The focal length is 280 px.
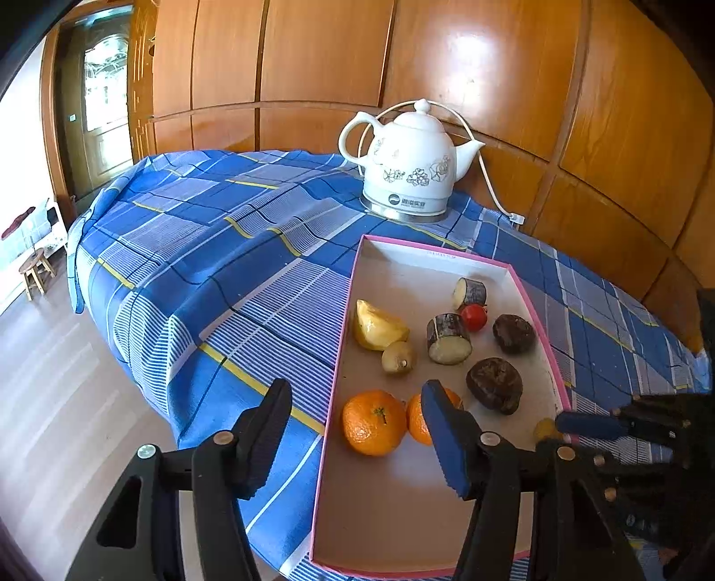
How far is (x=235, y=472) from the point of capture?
0.201ft

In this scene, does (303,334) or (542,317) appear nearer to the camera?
(303,334)

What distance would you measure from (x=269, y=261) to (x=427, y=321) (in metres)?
0.18

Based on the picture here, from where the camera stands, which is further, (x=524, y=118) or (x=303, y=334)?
(x=524, y=118)

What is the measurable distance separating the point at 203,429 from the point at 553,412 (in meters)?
0.28

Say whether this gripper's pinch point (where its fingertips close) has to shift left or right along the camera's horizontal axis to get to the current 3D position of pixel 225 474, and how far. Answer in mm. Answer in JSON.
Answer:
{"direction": "left", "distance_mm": 34}

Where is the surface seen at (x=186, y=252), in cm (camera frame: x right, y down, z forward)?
(-20.1, -7.1, 27.7)

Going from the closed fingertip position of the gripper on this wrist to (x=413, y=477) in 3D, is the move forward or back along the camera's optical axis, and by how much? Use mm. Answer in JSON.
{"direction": "forward", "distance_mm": 22}

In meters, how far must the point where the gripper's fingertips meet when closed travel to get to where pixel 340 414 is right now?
0.05

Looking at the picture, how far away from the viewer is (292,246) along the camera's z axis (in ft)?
1.05

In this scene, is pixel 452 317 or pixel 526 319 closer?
pixel 452 317

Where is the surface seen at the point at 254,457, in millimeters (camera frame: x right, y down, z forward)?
(-29, 42, 68)

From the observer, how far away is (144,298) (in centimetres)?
22.2

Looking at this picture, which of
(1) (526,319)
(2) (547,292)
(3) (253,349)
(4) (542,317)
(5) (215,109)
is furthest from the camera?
(5) (215,109)

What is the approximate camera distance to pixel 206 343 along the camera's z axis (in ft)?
0.69

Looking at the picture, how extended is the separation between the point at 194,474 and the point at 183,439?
154mm

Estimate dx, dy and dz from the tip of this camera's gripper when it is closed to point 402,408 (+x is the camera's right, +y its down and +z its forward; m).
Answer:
(0.029, 0.024, 0.029)

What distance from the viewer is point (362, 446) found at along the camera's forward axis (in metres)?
0.15

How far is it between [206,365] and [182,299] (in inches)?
3.78

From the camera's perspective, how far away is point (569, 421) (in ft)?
0.46

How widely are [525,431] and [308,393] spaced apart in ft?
0.58

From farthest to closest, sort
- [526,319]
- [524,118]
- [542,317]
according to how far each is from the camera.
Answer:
[524,118], [542,317], [526,319]

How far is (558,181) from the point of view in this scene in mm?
399

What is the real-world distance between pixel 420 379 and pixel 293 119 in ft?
2.34

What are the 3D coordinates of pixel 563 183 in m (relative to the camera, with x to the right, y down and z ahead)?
(0.424, -0.261, 0.394)

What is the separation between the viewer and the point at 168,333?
0.639ft

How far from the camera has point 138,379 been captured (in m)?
0.22
